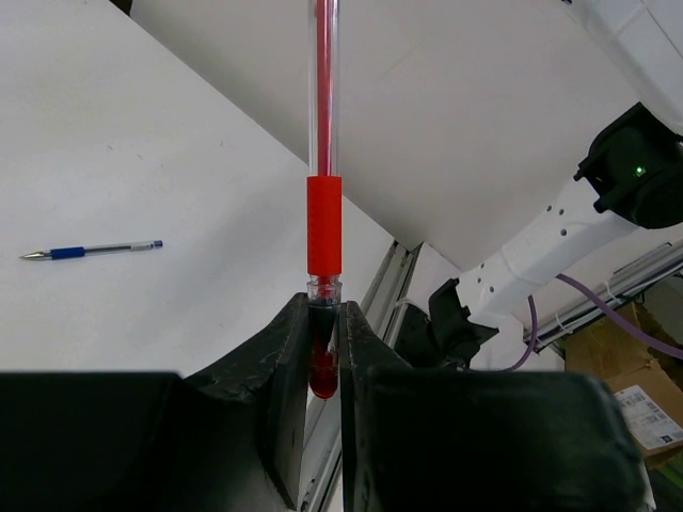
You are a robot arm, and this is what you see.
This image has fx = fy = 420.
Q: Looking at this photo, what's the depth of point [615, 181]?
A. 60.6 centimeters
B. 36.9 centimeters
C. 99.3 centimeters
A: B
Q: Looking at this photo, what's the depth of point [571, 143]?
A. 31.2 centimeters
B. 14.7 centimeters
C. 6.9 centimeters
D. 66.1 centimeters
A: D
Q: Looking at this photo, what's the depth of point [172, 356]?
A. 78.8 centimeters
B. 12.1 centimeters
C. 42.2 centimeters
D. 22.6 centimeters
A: C
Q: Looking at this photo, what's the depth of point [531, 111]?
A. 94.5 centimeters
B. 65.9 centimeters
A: B
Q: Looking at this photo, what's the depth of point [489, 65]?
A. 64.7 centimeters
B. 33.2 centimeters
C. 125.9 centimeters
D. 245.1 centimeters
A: A
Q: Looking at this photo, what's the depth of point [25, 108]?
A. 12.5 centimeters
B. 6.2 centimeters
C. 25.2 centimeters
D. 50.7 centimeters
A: D
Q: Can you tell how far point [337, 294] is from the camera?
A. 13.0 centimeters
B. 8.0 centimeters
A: A
